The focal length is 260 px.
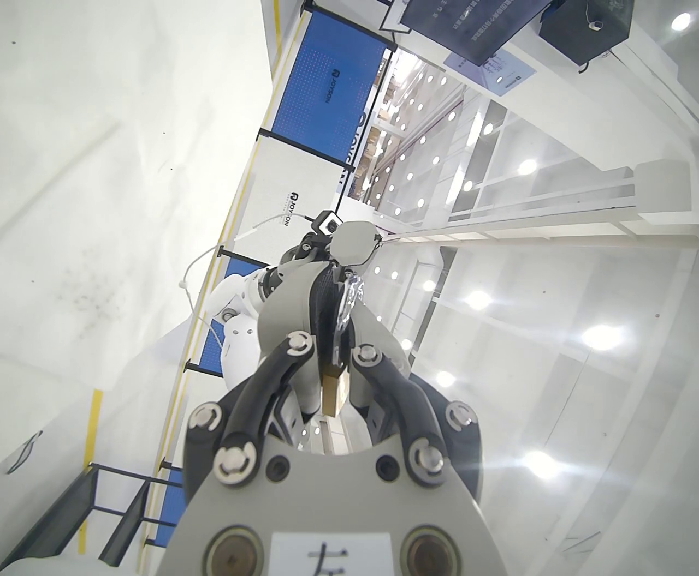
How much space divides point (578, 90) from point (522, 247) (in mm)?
5844

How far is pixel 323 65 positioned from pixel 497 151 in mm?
8130

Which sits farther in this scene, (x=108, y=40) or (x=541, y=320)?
(x=541, y=320)

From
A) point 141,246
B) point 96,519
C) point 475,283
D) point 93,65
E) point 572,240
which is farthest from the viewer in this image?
point 475,283

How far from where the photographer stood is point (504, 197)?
25.831 ft

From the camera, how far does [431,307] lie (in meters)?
9.84

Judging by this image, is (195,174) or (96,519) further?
(96,519)

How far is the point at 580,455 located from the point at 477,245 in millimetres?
6334

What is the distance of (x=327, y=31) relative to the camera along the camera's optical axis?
268.7 cm

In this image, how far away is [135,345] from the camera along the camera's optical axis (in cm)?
40.2

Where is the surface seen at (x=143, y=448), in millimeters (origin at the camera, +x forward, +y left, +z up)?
(2801, 2220, -1797)

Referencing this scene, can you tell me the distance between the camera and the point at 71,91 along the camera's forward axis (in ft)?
0.52

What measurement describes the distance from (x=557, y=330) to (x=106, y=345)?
8.70 metres

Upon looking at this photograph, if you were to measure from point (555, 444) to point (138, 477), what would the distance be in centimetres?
855.6

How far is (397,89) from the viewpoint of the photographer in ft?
35.56

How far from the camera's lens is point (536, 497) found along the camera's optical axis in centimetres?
571.1

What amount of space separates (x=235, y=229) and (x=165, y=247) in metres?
2.85

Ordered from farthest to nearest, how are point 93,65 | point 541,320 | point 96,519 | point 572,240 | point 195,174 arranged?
1. point 541,320
2. point 572,240
3. point 96,519
4. point 195,174
5. point 93,65

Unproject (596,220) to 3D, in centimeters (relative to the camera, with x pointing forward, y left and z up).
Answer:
(469.5, -490.6, 130.8)

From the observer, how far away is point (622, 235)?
4928 millimetres

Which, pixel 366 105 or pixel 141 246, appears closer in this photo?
pixel 141 246

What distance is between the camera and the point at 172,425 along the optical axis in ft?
12.03

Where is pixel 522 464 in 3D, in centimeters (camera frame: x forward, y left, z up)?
(596.0, -439.9, -422.3)
